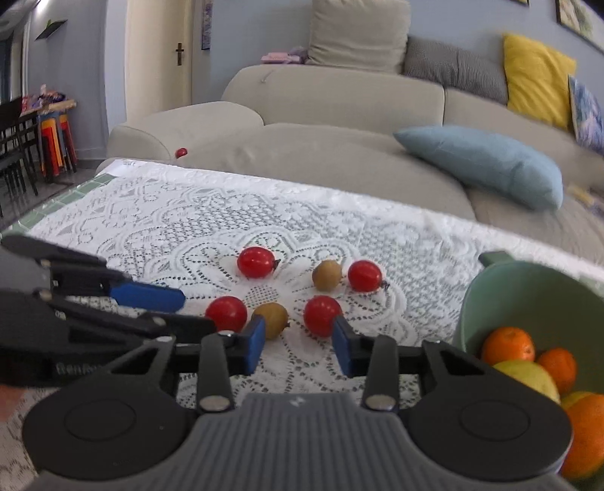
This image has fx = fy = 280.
### At what distance from the camera does point (328, 418) appear? Round it.
5 centimeters.

### How far back from the lens is point (472, 116)? Round it.
89 centimeters.

### Is point (280, 207) at less than 88 centimeters from the camera?
Yep.

### Please tell me whether point (357, 191) or point (267, 106) is farther from the camera.
Point (267, 106).

### Is point (278, 299) or point (98, 162) the nearer one?
Point (278, 299).

### I'm wondering how far point (278, 299) is from point (357, 191). Round it.
30 centimeters.

### how far is it point (328, 418) to point (267, 106)
Round it.
127 centimeters.

